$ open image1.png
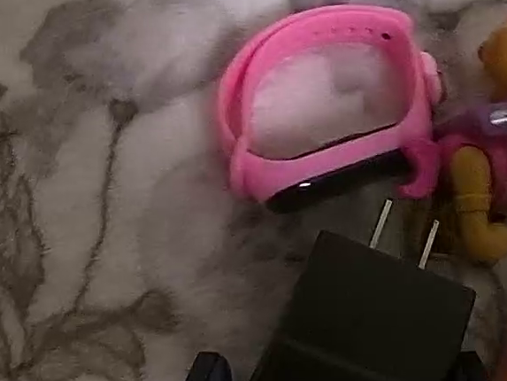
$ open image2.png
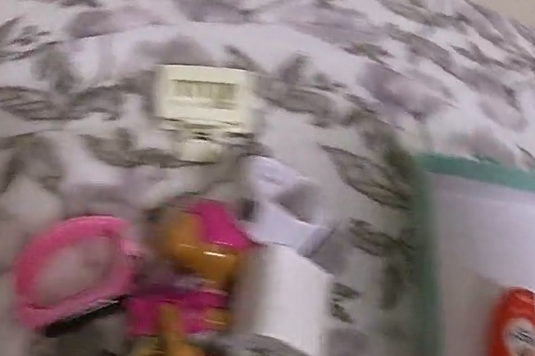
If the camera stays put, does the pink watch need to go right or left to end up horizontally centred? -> right
